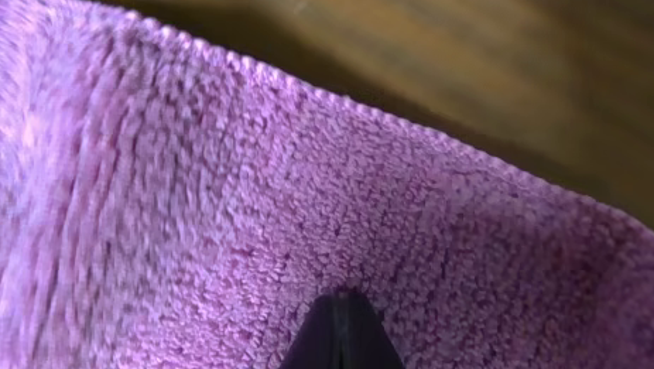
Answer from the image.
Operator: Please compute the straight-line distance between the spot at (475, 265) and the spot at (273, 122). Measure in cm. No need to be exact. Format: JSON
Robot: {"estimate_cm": 5}
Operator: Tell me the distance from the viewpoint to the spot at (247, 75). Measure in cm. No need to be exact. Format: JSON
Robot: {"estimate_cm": 10}
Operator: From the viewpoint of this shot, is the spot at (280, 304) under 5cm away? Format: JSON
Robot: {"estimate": false}
